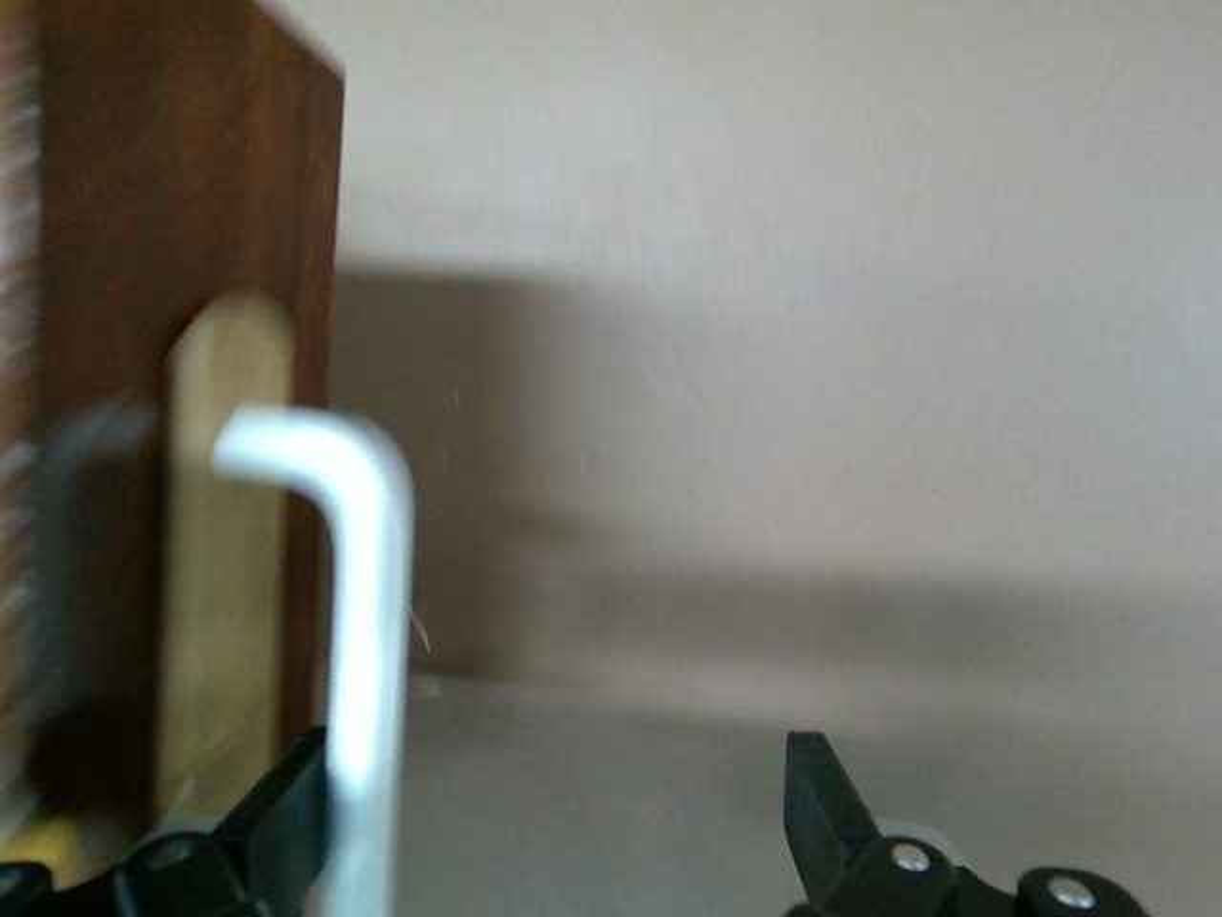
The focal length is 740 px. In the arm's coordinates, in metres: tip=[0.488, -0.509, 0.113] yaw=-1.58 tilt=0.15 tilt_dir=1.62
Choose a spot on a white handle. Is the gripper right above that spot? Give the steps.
White handle: pixel (340, 463)
Spot straight below the gripper: (637, 596)
Gap right in the picture ≈ -0.034 m
Gap up in the picture ≈ 0.066 m
Picture right, in the arm's axes = (cos(yaw), sin(yaw)) = (cos(-1.58), sin(-1.58)) = (-0.009, -1.000)
Picture up, in the arm's axes = (-sin(yaw), cos(yaw)) = (1.000, -0.009)
Move = gap right · picture right + gap up · picture up = -0.034 · (-0.009, -1.000) + 0.066 · (1.000, -0.009) = (0.066, 0.033) m
Target = tip + move = (0.488, -0.509) + (0.066, 0.033) = (0.554, -0.476) m
Distance to move = √(0.066² + 0.033²) = 0.074 m
Lined up (within 0.02 m)? 0.074 ≥ 0.02, so no
